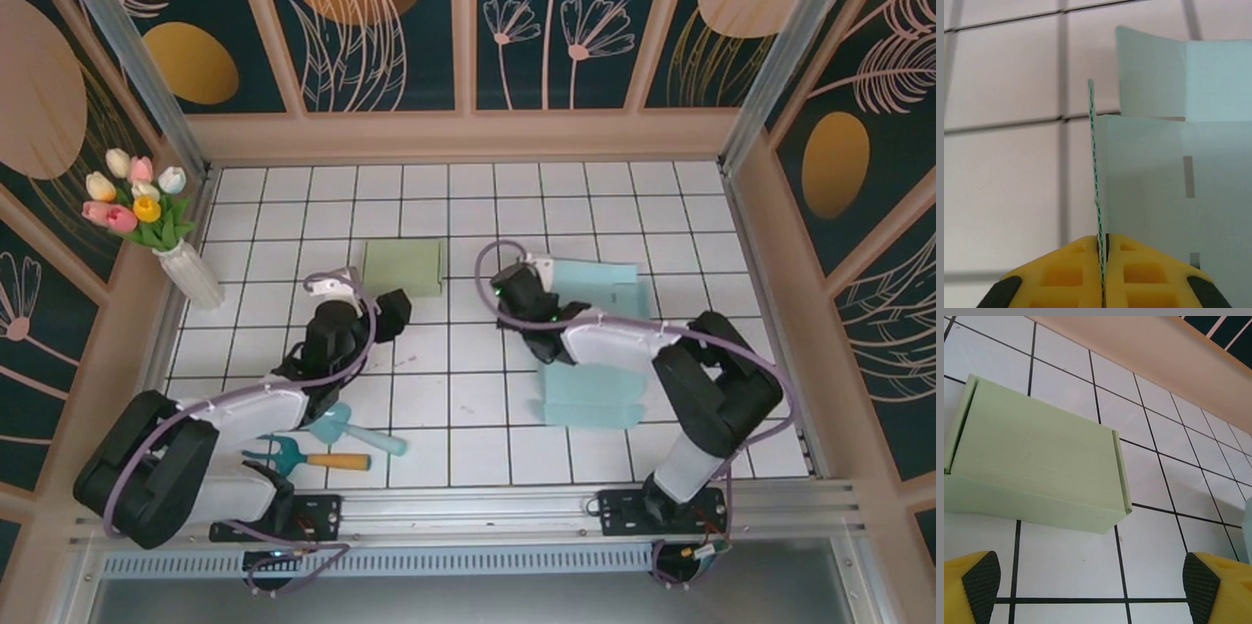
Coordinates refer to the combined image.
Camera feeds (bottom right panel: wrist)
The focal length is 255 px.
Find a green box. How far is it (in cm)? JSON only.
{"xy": [1034, 473], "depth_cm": 19.2}
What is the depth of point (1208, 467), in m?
0.439
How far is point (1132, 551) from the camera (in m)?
0.252
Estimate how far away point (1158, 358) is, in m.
0.509
